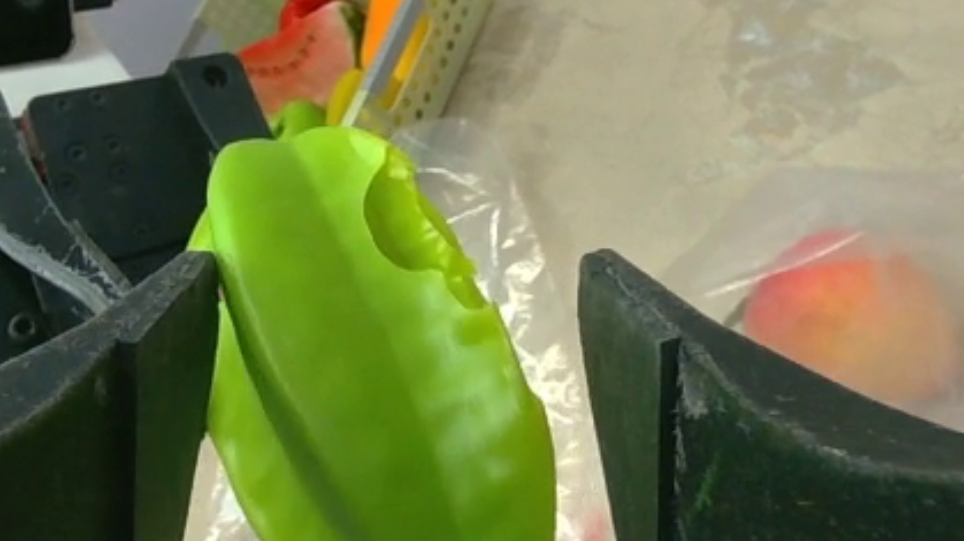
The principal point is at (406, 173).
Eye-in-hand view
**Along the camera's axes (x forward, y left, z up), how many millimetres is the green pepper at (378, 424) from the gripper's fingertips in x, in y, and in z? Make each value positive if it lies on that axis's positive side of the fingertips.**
(-19, 3, -20)

